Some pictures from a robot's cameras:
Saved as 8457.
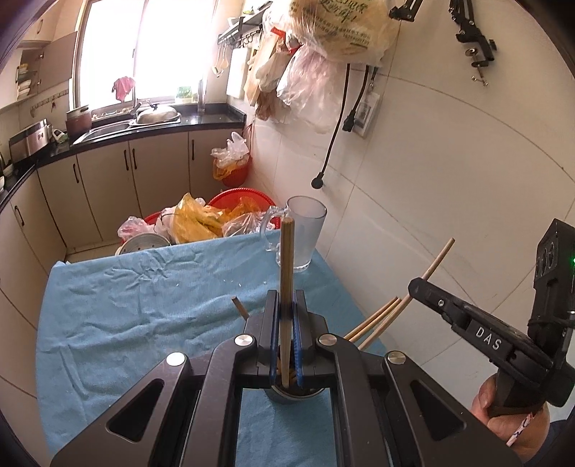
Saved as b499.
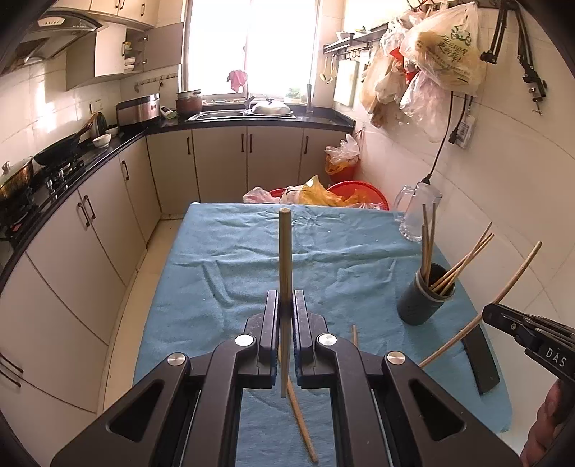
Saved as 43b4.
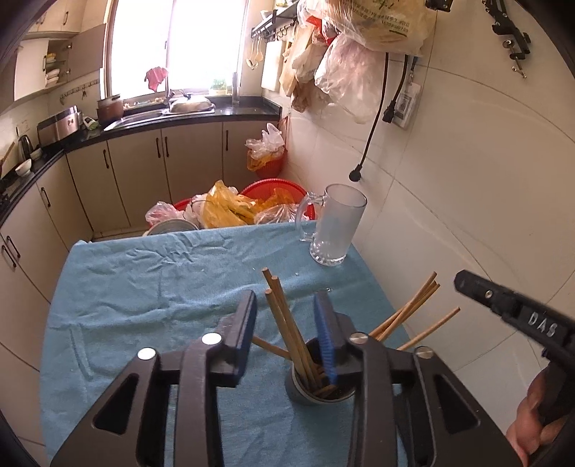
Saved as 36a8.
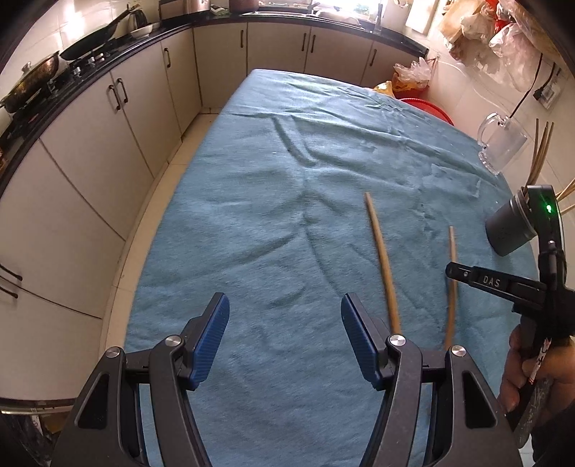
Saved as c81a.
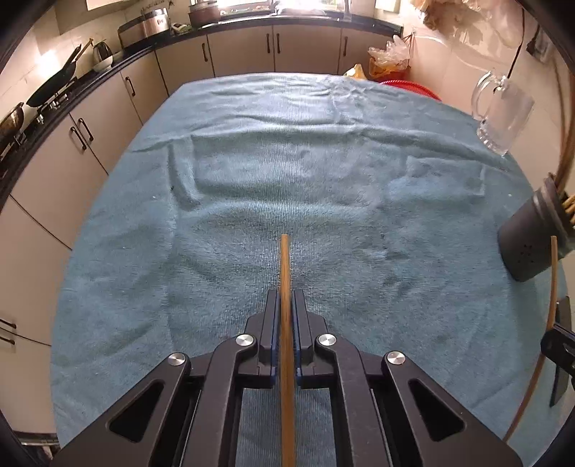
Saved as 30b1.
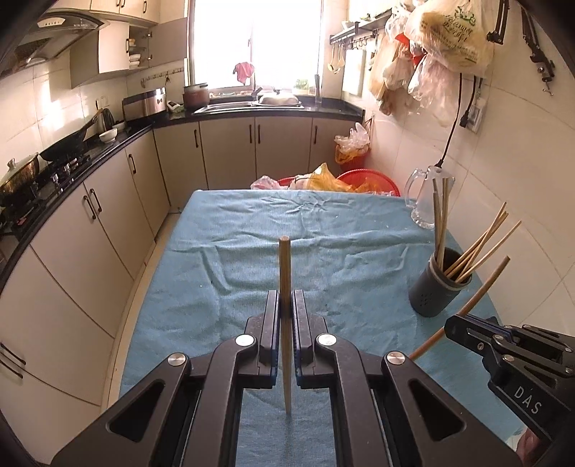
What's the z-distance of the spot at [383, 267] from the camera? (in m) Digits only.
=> 0.396
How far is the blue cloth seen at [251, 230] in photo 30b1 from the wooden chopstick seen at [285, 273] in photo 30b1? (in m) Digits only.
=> 0.341
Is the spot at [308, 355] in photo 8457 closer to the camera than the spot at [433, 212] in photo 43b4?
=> yes
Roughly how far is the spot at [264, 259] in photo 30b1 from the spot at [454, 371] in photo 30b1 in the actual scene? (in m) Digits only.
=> 0.395
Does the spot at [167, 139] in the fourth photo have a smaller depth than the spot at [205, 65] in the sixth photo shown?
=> yes
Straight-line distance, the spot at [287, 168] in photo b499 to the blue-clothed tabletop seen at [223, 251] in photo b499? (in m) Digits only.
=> 1.165
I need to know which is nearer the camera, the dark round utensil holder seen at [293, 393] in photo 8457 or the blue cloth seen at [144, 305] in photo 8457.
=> dark round utensil holder
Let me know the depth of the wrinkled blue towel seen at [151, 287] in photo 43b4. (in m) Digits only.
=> 0.345
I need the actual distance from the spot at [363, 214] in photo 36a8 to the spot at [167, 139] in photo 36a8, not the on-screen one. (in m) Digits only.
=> 1.282
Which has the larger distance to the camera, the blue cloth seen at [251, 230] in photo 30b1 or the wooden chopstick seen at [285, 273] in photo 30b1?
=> blue cloth
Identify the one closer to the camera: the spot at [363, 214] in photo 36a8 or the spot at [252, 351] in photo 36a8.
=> spot at [252, 351] in photo 36a8
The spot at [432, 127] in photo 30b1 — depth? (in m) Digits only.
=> 0.627
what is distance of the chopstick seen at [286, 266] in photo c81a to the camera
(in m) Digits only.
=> 0.133
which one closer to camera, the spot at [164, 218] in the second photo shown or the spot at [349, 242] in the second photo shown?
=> spot at [349, 242] in the second photo shown
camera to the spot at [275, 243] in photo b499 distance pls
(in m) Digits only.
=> 0.492
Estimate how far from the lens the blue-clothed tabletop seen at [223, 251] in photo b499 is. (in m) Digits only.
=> 0.457
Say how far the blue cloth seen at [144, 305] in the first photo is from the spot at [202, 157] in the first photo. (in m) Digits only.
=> 1.106
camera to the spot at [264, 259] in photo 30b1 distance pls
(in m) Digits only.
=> 0.397
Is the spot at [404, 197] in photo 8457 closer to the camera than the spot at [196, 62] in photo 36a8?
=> yes
